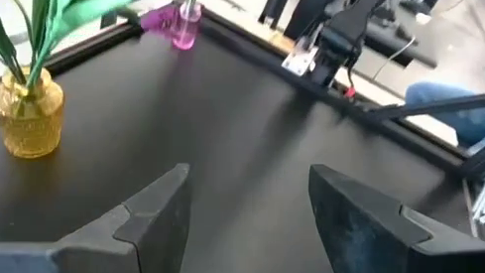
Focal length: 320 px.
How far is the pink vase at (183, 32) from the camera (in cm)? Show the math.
Real span ~ 9.0 cm
Edge pixels: (179, 49), (192, 5)
Apparent span = sqrt((192 - 179)**2 + (49 - 5)**2) = 46 px
Distance = focal length * real span / apparent span = 320 * 9.0 / 46 = 62.6 cm
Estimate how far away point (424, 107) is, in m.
0.634
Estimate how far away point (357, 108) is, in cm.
68.8
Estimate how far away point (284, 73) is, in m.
0.717
